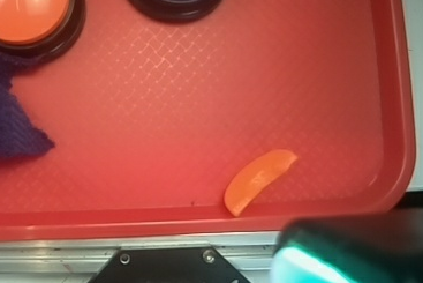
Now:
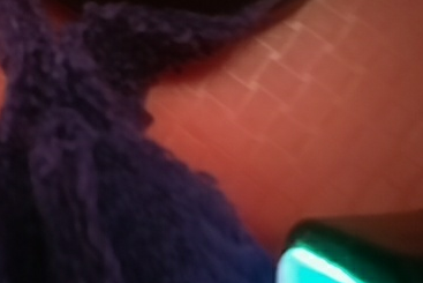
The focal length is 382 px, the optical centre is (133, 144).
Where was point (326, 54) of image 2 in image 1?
[67, 74]
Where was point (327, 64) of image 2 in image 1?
[67, 77]
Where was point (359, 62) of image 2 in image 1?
[76, 77]
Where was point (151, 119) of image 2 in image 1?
[11, 86]
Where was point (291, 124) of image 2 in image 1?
[54, 93]
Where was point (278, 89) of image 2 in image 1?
[52, 82]
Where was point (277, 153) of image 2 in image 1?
[49, 101]
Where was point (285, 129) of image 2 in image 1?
[52, 95]
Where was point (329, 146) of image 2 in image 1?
[64, 101]
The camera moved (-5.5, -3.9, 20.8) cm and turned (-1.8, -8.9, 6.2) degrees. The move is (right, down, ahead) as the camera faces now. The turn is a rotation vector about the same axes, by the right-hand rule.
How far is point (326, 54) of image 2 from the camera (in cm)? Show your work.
Match in image 1: (67, 74)
Lens distortion: too large to triangulate
Estimated depth ~ 8.5 cm
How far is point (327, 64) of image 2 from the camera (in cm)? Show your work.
Match in image 1: (67, 77)
Lens distortion: too large to triangulate
Estimated depth ~ 8.4 cm
